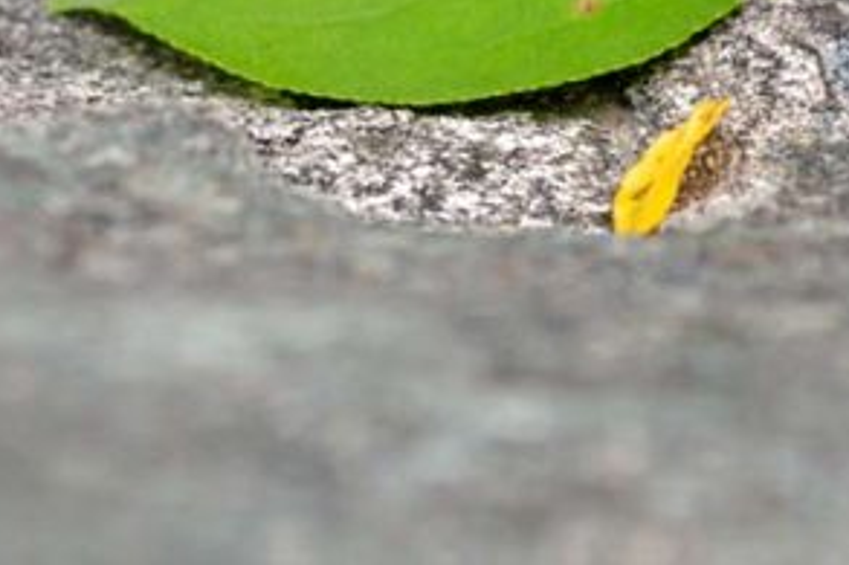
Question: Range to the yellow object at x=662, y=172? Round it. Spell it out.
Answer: thirty centimetres

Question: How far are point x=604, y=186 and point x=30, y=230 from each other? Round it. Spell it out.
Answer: five centimetres

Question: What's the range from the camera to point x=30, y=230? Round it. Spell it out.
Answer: twenty-seven centimetres

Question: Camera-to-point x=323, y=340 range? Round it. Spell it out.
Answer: twenty-six centimetres

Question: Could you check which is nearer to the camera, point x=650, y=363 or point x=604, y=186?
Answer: point x=650, y=363

